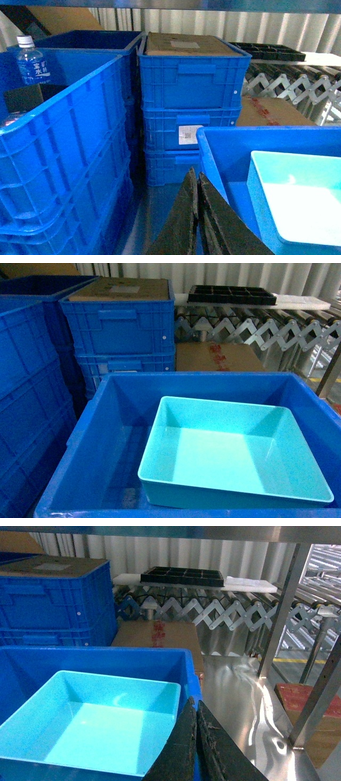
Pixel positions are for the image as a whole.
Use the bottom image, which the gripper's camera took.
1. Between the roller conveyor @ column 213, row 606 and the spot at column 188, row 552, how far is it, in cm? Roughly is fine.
about 74 cm
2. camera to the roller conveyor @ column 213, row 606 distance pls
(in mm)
about 1125 mm
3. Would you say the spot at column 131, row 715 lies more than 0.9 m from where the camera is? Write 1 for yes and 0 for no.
0
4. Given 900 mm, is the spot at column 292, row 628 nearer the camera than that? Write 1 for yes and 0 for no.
0
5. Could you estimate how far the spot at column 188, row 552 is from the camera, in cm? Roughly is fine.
about 162 cm
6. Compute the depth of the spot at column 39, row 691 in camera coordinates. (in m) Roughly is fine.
about 0.49 m
